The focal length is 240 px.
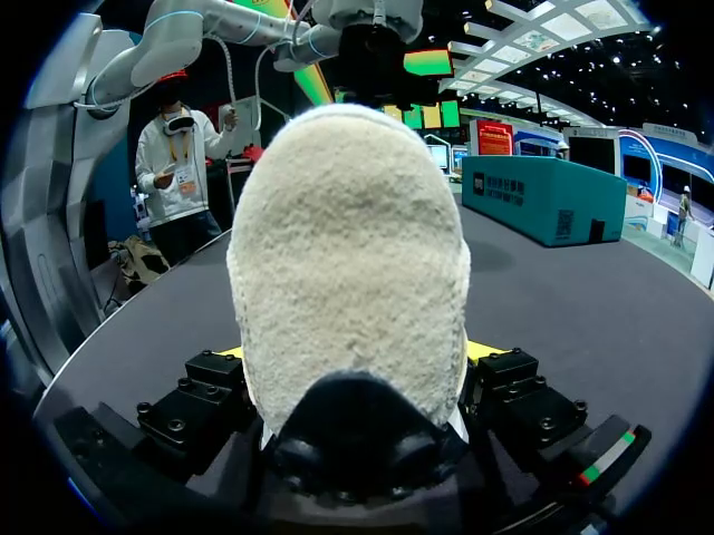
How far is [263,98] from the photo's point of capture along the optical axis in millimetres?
4052

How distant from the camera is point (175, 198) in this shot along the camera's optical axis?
892 millimetres

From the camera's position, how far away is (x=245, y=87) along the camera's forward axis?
12.365ft

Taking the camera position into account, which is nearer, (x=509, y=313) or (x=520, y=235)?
(x=509, y=313)

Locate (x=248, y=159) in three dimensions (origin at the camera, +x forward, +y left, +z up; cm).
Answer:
(190.1, 103.8, 91.0)

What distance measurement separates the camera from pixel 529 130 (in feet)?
16.650

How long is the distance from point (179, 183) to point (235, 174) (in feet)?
3.084

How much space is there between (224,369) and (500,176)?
1.678 feet

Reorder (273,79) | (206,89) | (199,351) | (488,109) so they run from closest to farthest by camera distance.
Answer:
(199,351) → (206,89) → (273,79) → (488,109)

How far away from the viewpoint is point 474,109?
19.166ft

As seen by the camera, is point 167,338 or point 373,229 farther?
point 167,338

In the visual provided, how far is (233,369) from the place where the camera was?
67mm

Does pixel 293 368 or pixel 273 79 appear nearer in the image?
pixel 293 368

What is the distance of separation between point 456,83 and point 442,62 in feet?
3.877

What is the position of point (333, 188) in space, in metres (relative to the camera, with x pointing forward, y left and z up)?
(0.054, 0.006, 0.016)

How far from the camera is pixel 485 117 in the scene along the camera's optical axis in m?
5.872

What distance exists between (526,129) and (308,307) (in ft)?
26.914

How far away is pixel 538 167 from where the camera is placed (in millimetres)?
279

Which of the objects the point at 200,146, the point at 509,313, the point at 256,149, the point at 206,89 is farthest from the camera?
the point at 206,89

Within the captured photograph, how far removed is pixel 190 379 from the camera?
6.1cm

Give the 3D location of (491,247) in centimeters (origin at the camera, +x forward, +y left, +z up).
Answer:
(30.2, -18.9, 1.3)

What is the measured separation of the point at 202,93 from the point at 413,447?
225.27 inches

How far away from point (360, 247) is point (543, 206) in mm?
379
